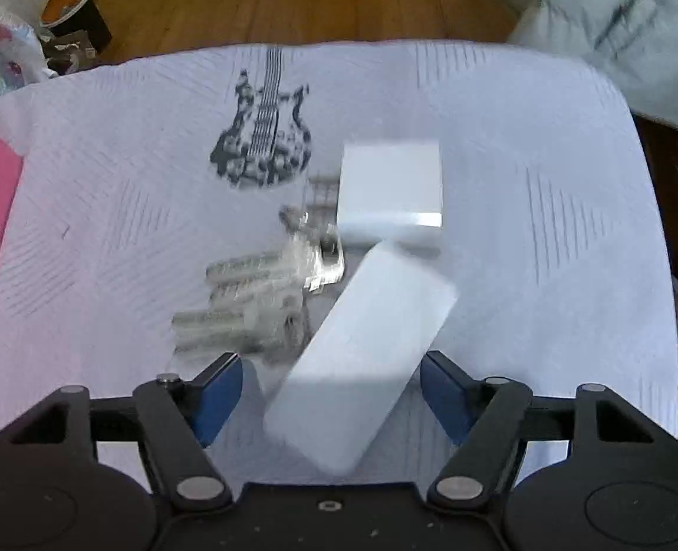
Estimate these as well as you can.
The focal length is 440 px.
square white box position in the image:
(391, 190)
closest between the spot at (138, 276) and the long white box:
the long white box
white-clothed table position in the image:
(542, 184)
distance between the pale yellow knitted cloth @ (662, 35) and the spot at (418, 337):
not in frame
